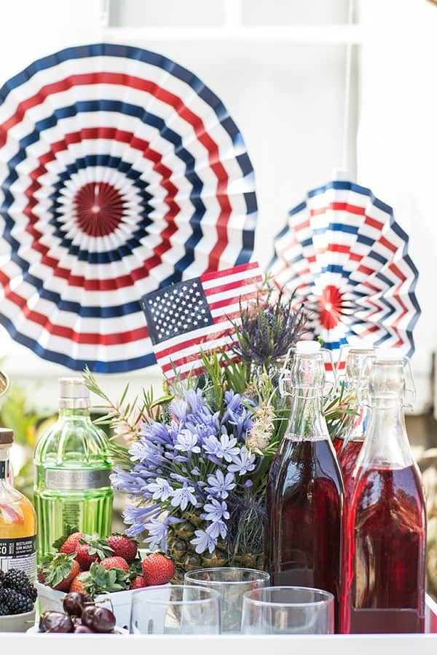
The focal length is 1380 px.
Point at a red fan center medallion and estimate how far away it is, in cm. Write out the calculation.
Position in the image: (98, 208)
Endpoints: (98, 182), (98, 236)
Span in pixels = 236 - 182 = 54 px
Real span: about 7.3 cm
Distance = focal length * real span / span in pixels = 1380 * 7.3 / 54 = 186.6 cm
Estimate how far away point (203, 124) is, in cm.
183.1
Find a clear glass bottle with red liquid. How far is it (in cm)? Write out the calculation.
Position in the image: (304, 485)
Endpoints: (304, 586), (306, 341)
Span in pixels = sqrt((306 - 304)^2 + (586 - 341)^2) = 245 px
Real span: about 25.5 cm
Distance = focal length * real span / span in pixels = 1380 * 25.5 / 245 = 143.6 cm
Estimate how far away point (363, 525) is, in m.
1.374
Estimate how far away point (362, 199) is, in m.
2.012
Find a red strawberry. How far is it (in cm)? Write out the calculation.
Position in the image: (58, 570)
Endpoints: (40, 581), (75, 560)
Span in pixels = sqrt((75 - 40)^2 + (581 - 560)^2) = 41 px
Real span: about 4.5 cm
Distance = focal length * real span / span in pixels = 1380 * 4.5 / 41 = 151.5 cm
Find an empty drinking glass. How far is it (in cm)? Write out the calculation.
Position in the image: (288, 611)
Endpoints: (242, 611), (333, 611)
Span in pixels = 333 - 242 = 91 px
Real span: about 8.5 cm
Distance = focal length * real span / span in pixels = 1380 * 8.5 / 91 = 128.9 cm
